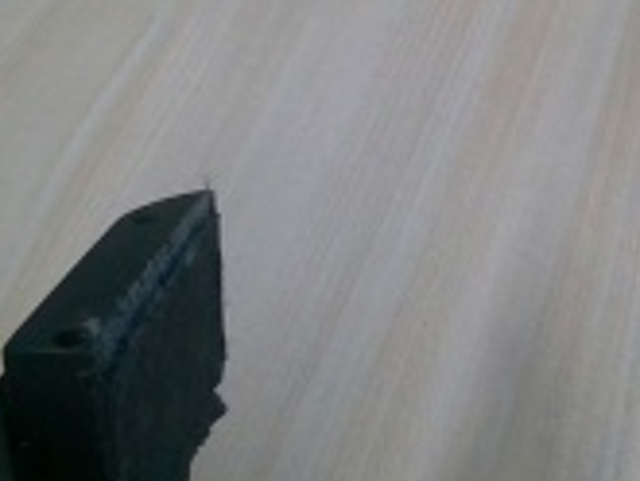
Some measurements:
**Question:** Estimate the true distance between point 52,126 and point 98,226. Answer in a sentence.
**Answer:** My estimate is 35 millimeters.

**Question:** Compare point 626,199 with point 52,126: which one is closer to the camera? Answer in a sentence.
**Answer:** That would be point 626,199.

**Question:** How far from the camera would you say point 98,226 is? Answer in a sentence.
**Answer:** It's 205 millimeters away.

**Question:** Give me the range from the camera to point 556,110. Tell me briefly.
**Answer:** Around 206 millimeters.

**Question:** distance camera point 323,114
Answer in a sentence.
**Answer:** It's about 213 millimeters away.

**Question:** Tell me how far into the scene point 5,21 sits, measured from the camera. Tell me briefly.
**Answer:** Close to 242 millimeters.

